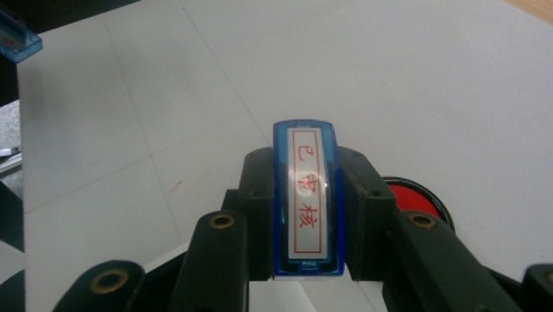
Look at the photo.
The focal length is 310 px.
Does the gap between the lens and the blue stamp at (308, 198) exceed 18 centimetres?
[a] Yes [b] No
Answer: b
Is the point at (476, 63) at less than 40 centimetres from the camera?
[a] No [b] Yes
Answer: b
Please report the distance between the lens and the point at (313, 31).
[a] 32.4 centimetres [b] 18.6 centimetres [c] 56.6 centimetres [d] 98.8 centimetres
Answer: a
What is the distance between the camera and the point at (110, 141)?
[a] 18.7 centimetres [b] 27.1 centimetres
Answer: b
Does the point at (318, 49) fall at a range of less than 10 centimetres from the camera?
[a] No [b] Yes
Answer: a
Am I right that the point at (155, 256) is closer to the camera than the point at (300, 85), or not?
[a] No [b] Yes
Answer: b
How far into the scene is the point at (331, 232), counting from the camera?
[a] 8.7 centimetres [b] 1.8 centimetres [c] 5.2 centimetres [d] 3.1 centimetres
Answer: a
